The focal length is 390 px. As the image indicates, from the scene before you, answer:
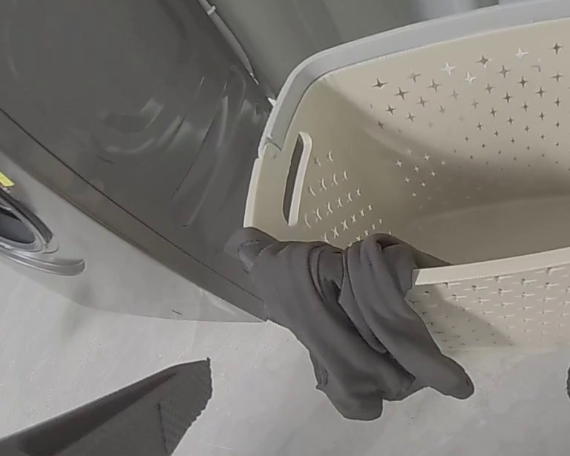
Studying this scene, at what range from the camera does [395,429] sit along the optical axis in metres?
0.505

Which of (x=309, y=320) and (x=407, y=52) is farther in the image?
(x=407, y=52)

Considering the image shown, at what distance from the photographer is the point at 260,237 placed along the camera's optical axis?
1.008 feet

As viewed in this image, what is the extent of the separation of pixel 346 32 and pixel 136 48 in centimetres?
43.0

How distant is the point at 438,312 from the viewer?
34.3cm

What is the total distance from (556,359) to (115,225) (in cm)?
57.7

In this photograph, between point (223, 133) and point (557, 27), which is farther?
point (223, 133)

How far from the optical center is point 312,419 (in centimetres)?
57.9

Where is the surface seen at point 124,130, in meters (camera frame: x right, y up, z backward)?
(-0.199, 0.112, -0.458)

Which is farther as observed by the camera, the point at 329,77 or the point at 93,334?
the point at 93,334

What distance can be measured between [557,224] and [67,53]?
696 millimetres

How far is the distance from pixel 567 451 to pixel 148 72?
72.8 cm

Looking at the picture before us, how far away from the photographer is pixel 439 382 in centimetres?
34.8

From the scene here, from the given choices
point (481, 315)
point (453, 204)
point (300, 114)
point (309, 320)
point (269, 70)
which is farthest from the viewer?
point (269, 70)

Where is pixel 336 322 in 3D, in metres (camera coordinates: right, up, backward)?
(0.035, -0.068, -0.273)

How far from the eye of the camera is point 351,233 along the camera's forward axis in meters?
0.493

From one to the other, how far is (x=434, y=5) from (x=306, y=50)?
0.988 ft

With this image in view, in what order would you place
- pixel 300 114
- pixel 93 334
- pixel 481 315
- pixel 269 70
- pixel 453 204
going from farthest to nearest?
pixel 93 334, pixel 269 70, pixel 453 204, pixel 300 114, pixel 481 315

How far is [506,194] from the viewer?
53.9 cm

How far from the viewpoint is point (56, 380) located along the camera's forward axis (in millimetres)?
965

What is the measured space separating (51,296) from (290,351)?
895mm

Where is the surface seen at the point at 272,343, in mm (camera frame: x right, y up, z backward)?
(-27, -202, -682)

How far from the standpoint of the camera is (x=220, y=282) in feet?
1.935
